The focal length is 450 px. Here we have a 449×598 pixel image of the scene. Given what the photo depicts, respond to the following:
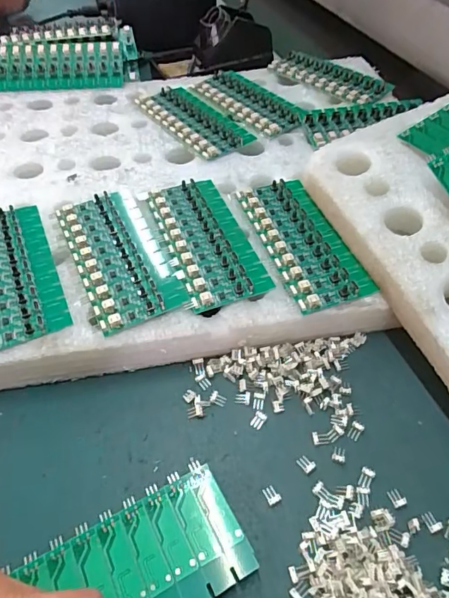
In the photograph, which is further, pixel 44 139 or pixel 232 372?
pixel 44 139

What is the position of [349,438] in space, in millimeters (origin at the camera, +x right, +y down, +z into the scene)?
(81, 91, 291)

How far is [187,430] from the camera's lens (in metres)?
0.301

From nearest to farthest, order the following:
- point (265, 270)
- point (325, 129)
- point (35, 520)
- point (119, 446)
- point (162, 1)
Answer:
point (35, 520) < point (119, 446) < point (265, 270) < point (325, 129) < point (162, 1)

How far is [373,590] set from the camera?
22.7 centimetres

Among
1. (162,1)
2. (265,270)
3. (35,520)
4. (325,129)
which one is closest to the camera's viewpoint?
(35,520)

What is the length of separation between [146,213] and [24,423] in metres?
0.184

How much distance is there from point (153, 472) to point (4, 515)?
8.7 cm

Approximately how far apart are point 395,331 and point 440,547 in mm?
146

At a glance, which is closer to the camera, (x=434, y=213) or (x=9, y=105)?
(x=434, y=213)

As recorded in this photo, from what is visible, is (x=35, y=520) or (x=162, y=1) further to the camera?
(x=162, y=1)

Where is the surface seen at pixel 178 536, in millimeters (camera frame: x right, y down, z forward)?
(-25, 130, 251)

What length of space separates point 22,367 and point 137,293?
8.8 centimetres

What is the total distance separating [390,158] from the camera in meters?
0.356

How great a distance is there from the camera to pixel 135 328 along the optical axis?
310mm

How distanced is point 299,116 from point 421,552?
1.320ft

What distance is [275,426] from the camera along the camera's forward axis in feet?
0.983

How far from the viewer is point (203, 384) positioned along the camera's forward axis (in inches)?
12.64

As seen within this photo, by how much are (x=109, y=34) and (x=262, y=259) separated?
390mm

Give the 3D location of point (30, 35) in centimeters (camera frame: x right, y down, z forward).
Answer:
(-24.0, -32.7, 56.8)

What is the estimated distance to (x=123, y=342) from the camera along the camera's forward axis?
30.5 cm

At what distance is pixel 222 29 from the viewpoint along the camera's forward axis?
22.51 inches

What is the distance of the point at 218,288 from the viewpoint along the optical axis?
32.8 centimetres
